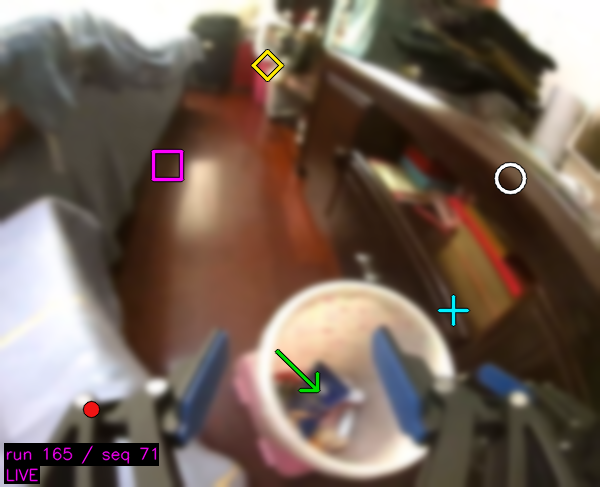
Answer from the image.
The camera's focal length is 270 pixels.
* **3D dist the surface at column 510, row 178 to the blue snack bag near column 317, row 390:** 43.0 cm
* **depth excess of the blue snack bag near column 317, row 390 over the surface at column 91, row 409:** 32.5 cm
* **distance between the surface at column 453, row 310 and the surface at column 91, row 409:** 49.5 cm
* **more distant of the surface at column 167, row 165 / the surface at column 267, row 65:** the surface at column 267, row 65
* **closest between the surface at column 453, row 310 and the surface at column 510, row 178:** the surface at column 510, row 178
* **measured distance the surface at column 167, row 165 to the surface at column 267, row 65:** 123.9 cm
